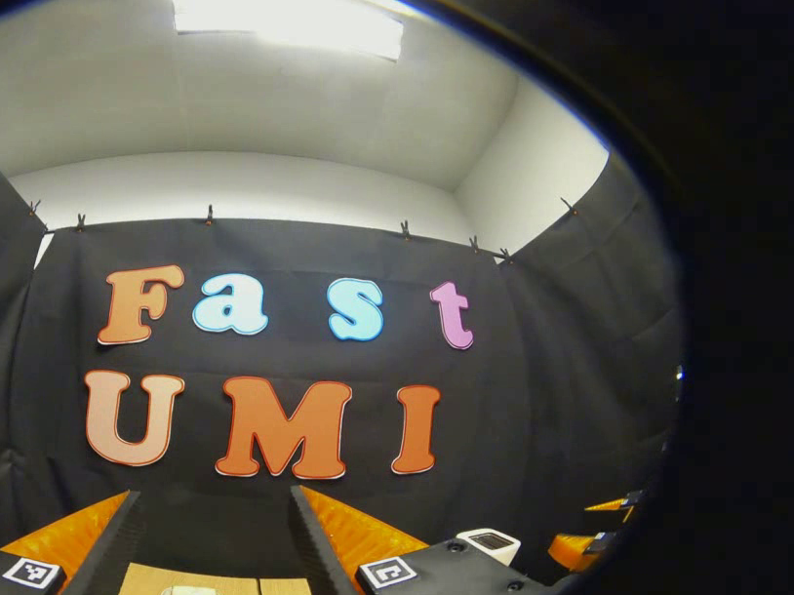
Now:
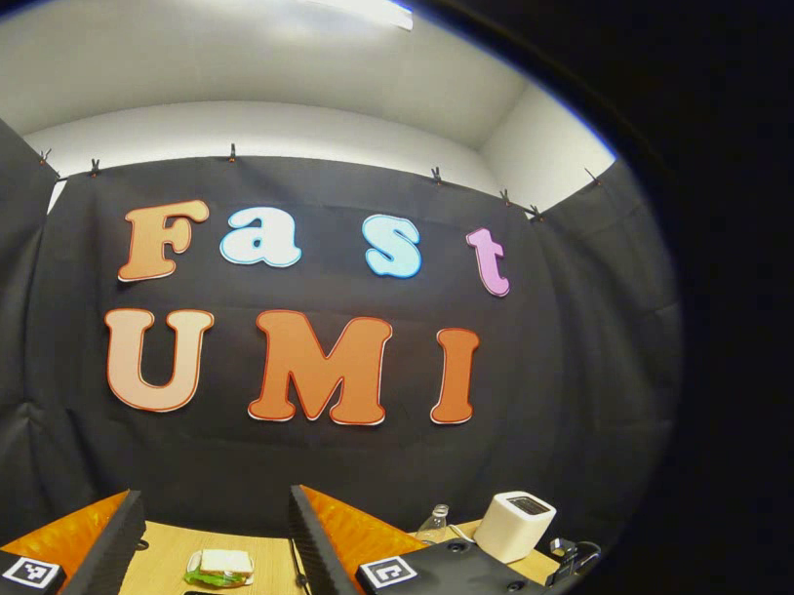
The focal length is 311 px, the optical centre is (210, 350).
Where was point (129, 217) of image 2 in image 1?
[110, 279]
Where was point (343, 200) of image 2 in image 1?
[311, 264]
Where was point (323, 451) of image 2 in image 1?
[286, 503]
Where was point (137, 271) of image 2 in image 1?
[115, 335]
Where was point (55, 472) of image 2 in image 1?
[35, 514]
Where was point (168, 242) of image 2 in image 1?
[145, 307]
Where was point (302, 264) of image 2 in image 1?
[269, 331]
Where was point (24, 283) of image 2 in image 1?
[11, 336]
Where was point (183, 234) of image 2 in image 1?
[159, 300]
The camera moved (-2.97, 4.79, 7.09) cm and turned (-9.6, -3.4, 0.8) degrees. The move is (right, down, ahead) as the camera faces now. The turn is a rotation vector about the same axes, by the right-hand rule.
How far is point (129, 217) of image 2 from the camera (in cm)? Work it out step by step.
Same point in image 1: (110, 279)
Lens distortion: too large to triangulate
Depth by eye ≈ 92.6 cm
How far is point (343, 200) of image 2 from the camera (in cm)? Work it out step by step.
Same point in image 1: (311, 264)
Lens distortion: too large to triangulate
Depth by eye ≈ 78.7 cm
